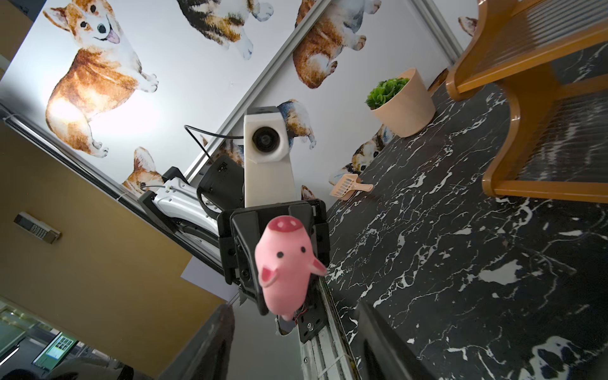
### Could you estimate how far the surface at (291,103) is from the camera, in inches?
26.7 in.

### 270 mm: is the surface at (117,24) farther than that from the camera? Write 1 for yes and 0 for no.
1

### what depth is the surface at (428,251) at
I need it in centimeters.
33.7 cm.

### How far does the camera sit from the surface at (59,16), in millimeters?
568 mm.

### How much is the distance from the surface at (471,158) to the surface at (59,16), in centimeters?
104.0 cm.

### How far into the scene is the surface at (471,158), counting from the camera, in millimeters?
383 mm.

